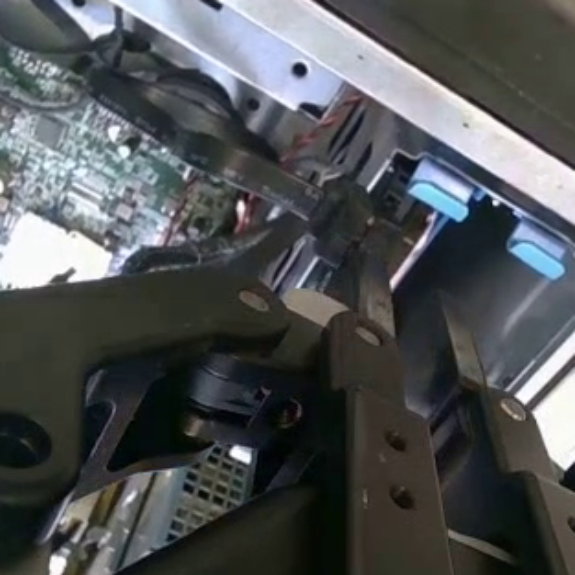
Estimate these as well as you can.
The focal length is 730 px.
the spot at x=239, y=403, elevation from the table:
23.3 cm
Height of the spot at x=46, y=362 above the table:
25.6 cm
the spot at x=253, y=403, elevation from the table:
23.3 cm
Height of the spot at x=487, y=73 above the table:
15.6 cm
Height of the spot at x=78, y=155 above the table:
0.0 cm
